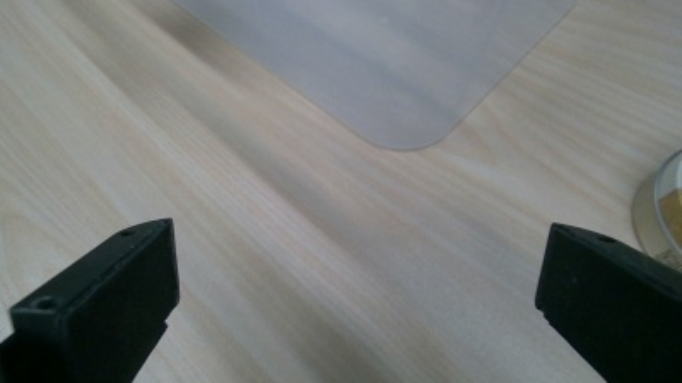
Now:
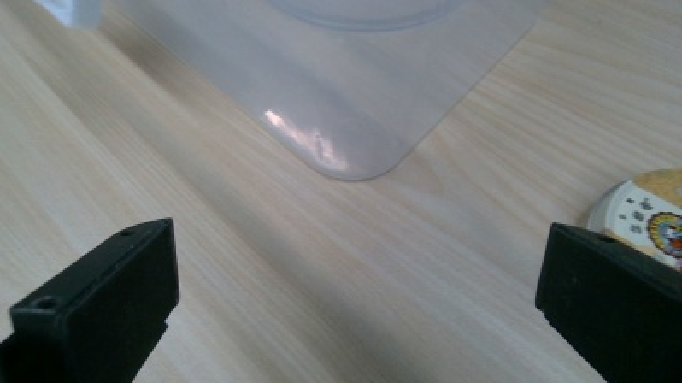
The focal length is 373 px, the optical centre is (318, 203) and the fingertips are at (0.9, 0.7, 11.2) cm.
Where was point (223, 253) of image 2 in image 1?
[274, 220]
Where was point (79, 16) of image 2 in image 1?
out of view
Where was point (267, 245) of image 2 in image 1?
[319, 212]
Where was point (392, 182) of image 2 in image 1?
[442, 151]
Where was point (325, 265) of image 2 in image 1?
[379, 232]
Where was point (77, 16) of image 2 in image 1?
out of view
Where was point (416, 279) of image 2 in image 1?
[473, 245]
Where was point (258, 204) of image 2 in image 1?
[308, 173]
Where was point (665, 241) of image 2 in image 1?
out of view
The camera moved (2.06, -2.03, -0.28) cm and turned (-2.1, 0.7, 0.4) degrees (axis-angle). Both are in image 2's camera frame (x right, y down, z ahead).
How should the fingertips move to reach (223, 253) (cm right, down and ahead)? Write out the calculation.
In image 1: (274, 220)
Lens distortion: small
Without the rotation = (274, 220) rotated by (2.1, -0.7, -0.4) degrees = (269, 207)
Parallax in x = 269 - 223 = 46 px
Pixels from centre = 269 - 318 = -49 px
Depth = (focal length * move right - pixels from centre * move ahead) / parallax = (373 * 2.06 - (-49) * (-0.28)) / 46 = (768.38 - 13.72) / 46 = 754.66 / 46 = 16.4 cm
Right of the camera = (x - centre x) * depth / focal length = (223 - 318) * 16.4 / 373 = -4.2 cm
Down from the camera = (y - centre y) * depth / focal length = (253 - 203) * 16.4 / 373 = 2.2 cm
From the fingertips = (right, down, depth) - fingertips = (-4.2, 2.2, 16.4) - (0.9, 0.7, 11.2) = (-5.1, 1.5, 5.2) cm
Between the fingers? no
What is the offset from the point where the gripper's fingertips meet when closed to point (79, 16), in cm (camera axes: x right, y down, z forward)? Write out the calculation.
In image 1: out of view, so can't triangulate
Depth ≈ 14.7 cm
Right of the camera ≈ -9.6 cm
Down from the camera ≈ -7.5 cm
From the fingertips = (right, down, depth) - fingertips = (-9.6, -7.5, 14.7) - (0.9, 0.7, 11.2) = (-10.5, -8.2, 3.5) cm
Between the fingers? no
